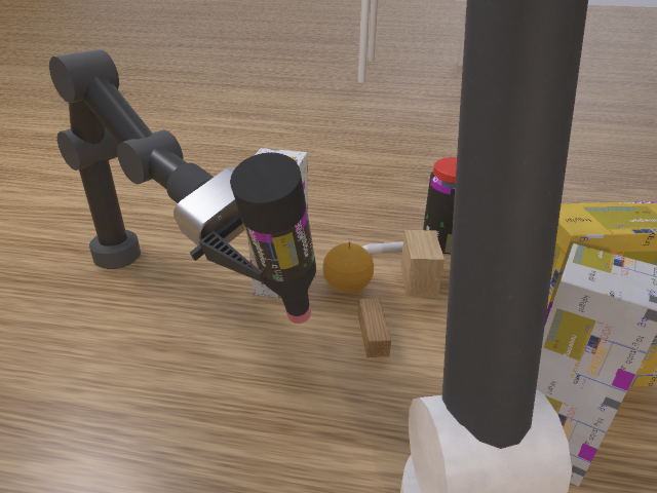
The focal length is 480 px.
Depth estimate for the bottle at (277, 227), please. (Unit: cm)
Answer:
41.5 cm.
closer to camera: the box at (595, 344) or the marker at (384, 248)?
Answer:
The box.
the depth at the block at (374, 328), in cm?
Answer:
59.9 cm.
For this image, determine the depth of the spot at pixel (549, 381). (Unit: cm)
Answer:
42.1 cm.
